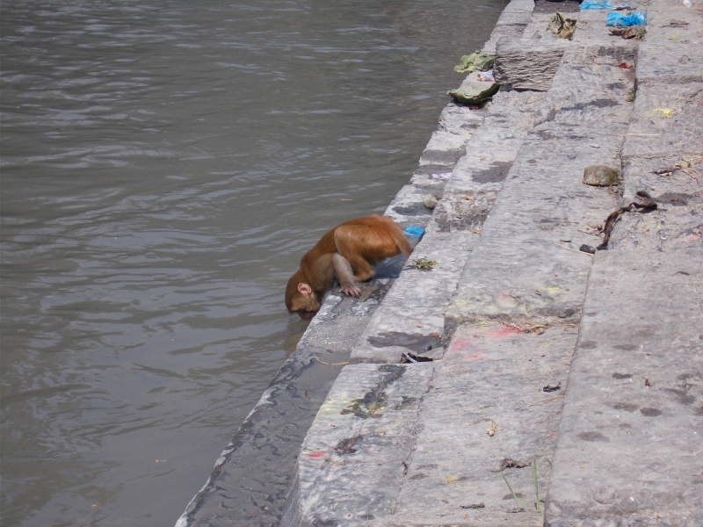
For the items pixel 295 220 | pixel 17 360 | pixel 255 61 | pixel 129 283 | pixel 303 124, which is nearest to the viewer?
pixel 17 360

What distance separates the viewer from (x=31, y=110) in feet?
64.5

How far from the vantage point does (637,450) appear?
344cm

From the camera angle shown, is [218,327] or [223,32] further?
[223,32]

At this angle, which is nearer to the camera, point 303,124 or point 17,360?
point 17,360

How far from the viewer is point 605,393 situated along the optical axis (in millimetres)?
3848

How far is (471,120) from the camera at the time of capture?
554 inches

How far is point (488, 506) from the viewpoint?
364 centimetres

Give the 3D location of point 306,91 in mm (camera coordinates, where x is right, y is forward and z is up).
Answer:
(-642, 21594, 2439)

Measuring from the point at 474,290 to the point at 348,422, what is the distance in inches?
26.6

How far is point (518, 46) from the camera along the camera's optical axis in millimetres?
12937

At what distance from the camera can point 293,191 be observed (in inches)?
606

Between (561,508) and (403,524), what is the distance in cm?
49

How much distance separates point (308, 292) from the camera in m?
10.1

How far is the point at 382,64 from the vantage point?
2477 centimetres

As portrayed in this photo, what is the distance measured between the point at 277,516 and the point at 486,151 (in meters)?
5.41

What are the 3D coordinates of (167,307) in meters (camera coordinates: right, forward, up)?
(-1.35, 11.19, -0.33)

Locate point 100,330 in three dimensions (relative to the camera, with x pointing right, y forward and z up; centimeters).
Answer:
(-175, 1059, -47)

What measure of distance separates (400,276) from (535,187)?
95 cm

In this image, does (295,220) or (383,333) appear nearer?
(383,333)

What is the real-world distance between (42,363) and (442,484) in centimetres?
635

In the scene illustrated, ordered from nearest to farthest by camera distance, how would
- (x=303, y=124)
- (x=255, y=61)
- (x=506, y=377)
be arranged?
1. (x=506, y=377)
2. (x=303, y=124)
3. (x=255, y=61)

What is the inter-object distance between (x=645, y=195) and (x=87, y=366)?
464 cm
